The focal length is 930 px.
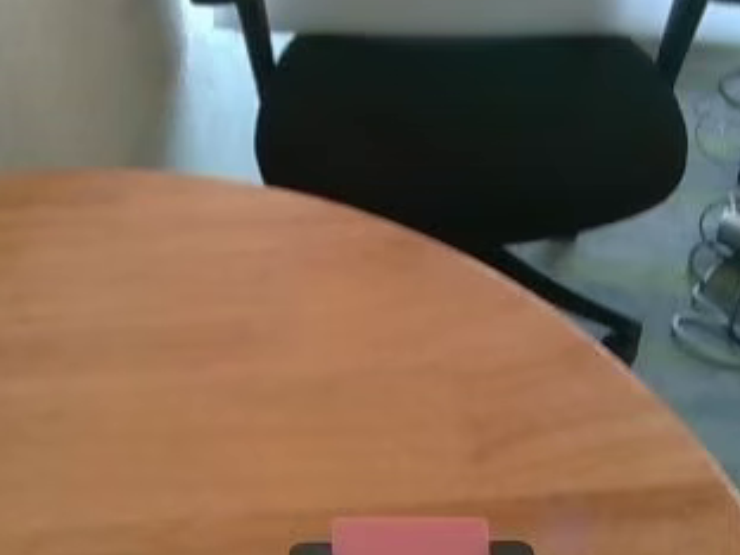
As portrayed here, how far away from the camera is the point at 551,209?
1122 millimetres

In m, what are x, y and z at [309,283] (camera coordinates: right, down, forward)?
(-0.027, 0.003, 0.409)

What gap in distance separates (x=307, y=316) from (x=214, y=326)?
0.039 meters

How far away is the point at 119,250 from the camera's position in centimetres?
43.1

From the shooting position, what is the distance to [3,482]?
0.324 metres

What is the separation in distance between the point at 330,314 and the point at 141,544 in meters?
0.130

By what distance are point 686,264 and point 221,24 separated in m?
0.888

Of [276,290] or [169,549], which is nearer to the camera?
[169,549]

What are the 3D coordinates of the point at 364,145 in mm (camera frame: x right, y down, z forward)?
(-8, -159, 1146)

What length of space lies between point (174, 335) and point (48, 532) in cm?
10.3

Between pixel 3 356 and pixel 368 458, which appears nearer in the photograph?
pixel 368 458

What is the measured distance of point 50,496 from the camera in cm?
31.9

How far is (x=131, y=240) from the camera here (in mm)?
437

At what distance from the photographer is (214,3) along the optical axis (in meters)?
1.115

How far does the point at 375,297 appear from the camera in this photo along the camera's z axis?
0.400 metres

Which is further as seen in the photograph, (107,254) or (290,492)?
(107,254)

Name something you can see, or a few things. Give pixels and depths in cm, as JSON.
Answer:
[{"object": "office chair", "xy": [463, 110], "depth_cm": 120.2}]

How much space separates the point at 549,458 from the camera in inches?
12.93
